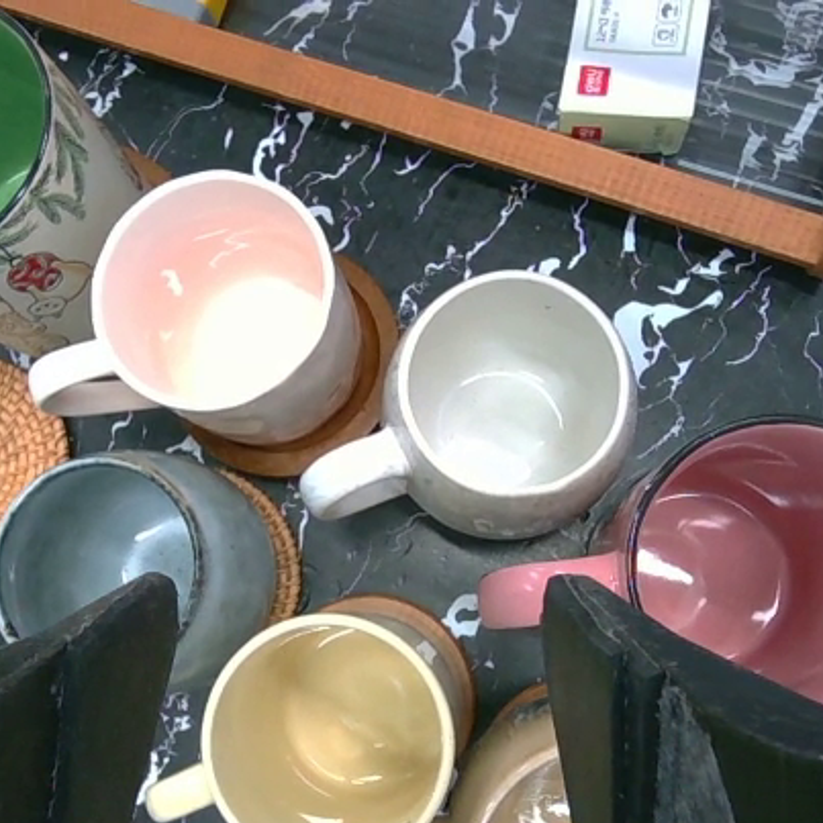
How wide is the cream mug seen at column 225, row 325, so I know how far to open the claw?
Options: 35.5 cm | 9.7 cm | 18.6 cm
9.7 cm
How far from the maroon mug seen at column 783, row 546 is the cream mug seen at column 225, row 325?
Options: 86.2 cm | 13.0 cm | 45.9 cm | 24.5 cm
24.5 cm
